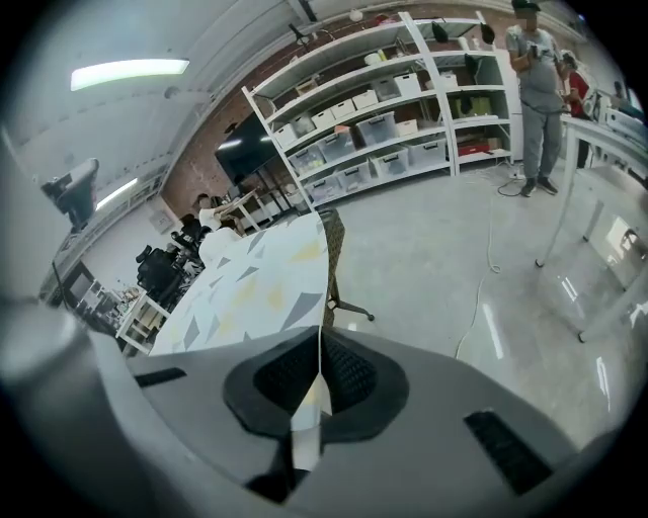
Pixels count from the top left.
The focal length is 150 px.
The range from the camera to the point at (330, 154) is 1.63 m.
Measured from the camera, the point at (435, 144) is 1.24 m away.
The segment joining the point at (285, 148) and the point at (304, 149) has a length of 0.25 m.
